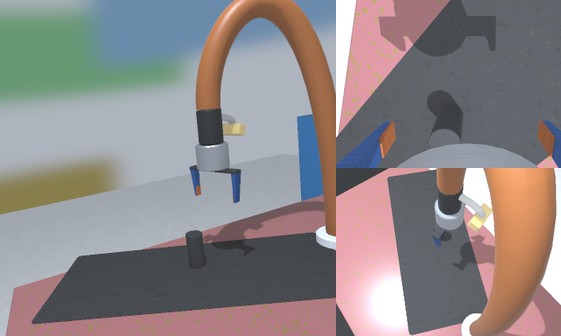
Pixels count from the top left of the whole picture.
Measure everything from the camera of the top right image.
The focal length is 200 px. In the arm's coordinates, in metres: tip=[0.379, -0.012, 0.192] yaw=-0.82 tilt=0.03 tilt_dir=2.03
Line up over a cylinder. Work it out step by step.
Cylinder: at (447, 126)
Where the gripper would land: (468, 78)
Gap right in the image ~ -0.022 m
Gap up in the image ~ -0.035 m
Image right, in the arm's axes = (cos(yaw), sin(yaw)) = (cos(-0.82), sin(-0.82)) = (0.682, -0.731)
Image up, in the arm's axes = (-sin(yaw), cos(yaw)) = (0.731, 0.682)
Move = gap right * image right + gap up * image up = -0.022 * (0.682, -0.731) + (-0.035) * (0.731, 0.682) = (-0.041, -0.008) m
New position = tip + move = (0.379, -0.012) + (-0.041, -0.008) = (0.338, -0.020) m
Distance to move = sqrt((-0.041)**2 + (-0.008)**2) = 0.042 m
Lined up to begin with (within 0.02 m)? 0.042 >= 0.02, so no
